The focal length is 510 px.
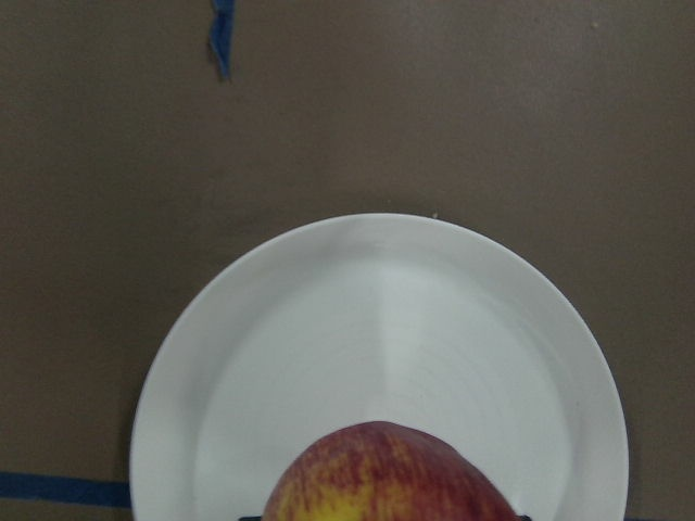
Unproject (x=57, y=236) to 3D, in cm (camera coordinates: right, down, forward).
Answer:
(-11.7, -1.1, 20.4)

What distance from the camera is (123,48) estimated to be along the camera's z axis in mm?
209

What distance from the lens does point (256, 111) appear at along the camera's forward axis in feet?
0.694

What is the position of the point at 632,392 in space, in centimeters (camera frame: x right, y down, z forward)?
(12.2, 5.5, 21.6)

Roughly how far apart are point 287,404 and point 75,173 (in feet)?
0.417

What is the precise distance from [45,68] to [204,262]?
0.103 meters

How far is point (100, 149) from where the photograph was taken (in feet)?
0.677

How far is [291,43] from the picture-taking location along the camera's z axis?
8.43 inches

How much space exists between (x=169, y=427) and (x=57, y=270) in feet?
0.256

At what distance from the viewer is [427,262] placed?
0.668 feet

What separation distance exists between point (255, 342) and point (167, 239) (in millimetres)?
56

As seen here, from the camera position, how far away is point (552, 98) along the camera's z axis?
22.0 centimetres

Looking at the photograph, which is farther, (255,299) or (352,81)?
(352,81)

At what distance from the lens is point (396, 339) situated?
20.5 centimetres

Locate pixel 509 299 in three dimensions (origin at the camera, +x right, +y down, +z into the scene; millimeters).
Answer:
(65, 14, 202)

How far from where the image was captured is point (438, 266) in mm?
204

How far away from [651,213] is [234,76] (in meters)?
0.189

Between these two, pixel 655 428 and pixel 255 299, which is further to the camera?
pixel 655 428

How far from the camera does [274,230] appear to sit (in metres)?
0.210

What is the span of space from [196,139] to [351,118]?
2.57 inches
